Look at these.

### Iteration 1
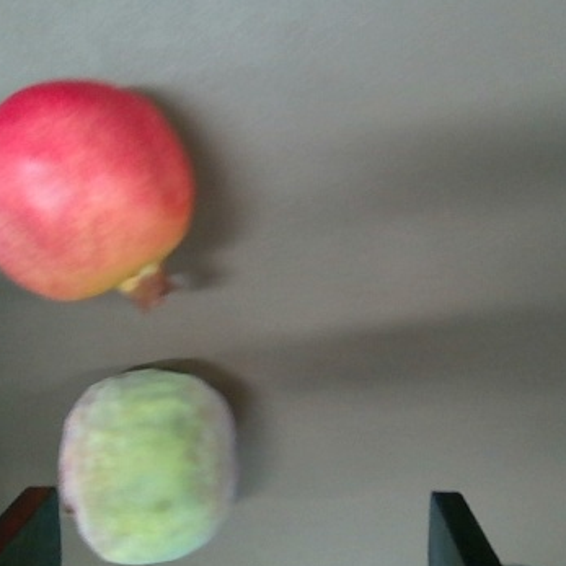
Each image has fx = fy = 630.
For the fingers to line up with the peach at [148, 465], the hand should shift 1.6 inches left.
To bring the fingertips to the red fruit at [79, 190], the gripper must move 2.2 inches left, 3.2 inches up and 1.8 inches forward.

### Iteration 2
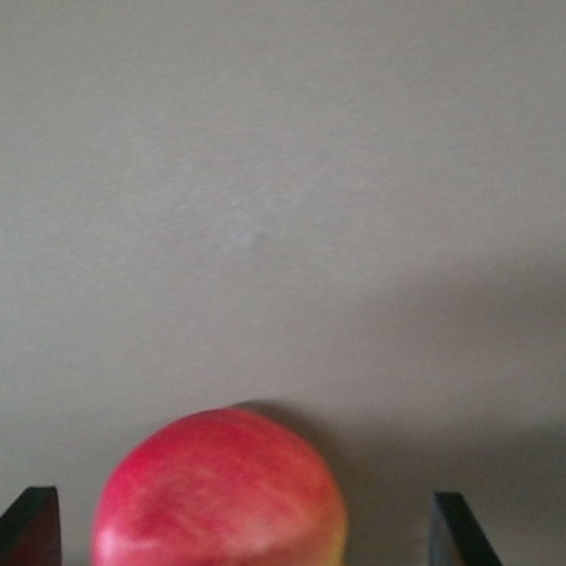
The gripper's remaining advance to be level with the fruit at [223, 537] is 0.3 inches.
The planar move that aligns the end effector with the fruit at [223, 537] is 0.3 inches left and 0.5 inches down.
